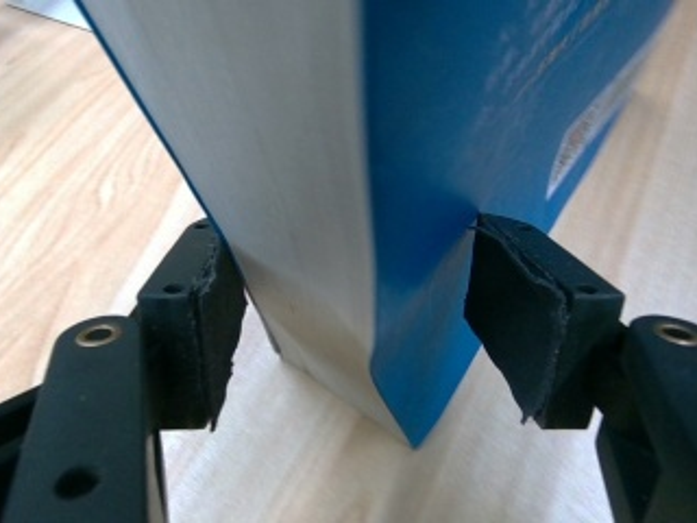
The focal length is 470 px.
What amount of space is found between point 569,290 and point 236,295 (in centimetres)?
6.2

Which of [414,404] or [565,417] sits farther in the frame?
[414,404]

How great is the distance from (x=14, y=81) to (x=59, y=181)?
0.10 m

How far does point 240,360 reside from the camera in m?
0.15

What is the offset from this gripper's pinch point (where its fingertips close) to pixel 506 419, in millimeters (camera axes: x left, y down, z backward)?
(-40, 43, -23)

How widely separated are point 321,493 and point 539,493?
0.189 feet

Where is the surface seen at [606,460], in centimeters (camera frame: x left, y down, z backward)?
(-4.0, 3.1, -7.5)

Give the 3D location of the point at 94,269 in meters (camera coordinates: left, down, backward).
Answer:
(0.099, 0.003, -0.180)

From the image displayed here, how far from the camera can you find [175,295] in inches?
2.93

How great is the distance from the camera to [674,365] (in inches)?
2.53

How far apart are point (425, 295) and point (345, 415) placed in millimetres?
69

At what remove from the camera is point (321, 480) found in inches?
5.20

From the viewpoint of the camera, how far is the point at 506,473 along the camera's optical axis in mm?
128

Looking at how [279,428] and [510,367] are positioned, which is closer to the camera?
[510,367]

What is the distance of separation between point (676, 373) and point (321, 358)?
70 mm

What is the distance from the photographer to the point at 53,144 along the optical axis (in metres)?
0.22

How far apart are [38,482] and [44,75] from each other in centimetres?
28.5

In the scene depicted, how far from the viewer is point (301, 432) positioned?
0.457 ft

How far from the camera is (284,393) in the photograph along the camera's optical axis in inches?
5.75

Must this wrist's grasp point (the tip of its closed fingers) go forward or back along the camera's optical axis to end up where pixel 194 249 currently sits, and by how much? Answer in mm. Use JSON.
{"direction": "back", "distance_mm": 23}

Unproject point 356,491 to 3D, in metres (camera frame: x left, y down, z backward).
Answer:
(-0.002, 0.063, -0.130)

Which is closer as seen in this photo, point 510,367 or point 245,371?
point 510,367

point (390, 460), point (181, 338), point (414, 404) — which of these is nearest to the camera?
point (181, 338)

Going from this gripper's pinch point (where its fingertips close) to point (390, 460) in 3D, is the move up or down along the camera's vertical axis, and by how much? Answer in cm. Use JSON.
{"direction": "down", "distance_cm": 5.4}

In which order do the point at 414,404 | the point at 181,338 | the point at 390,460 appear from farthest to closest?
the point at 390,460
the point at 414,404
the point at 181,338

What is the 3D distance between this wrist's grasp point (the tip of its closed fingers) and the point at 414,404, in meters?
0.03

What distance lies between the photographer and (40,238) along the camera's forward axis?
19.2 centimetres
